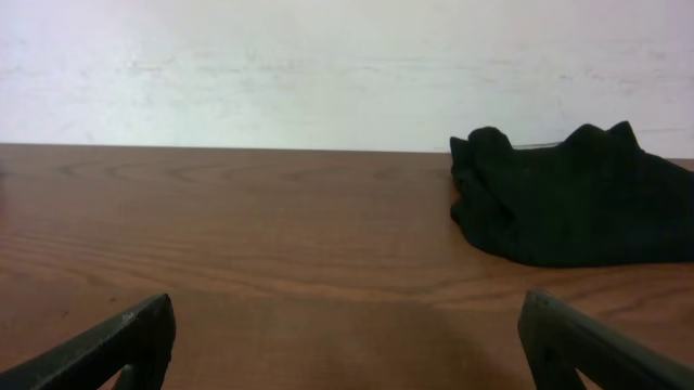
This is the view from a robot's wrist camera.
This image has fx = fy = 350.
Input: Is the garment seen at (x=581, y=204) left or right of the robot hand?
Output: Right
Input: Question for the scene: gripper goes 0.2 m ahead in its facing direction — is the garment still beyond it? Answer yes or no.
Output: Yes
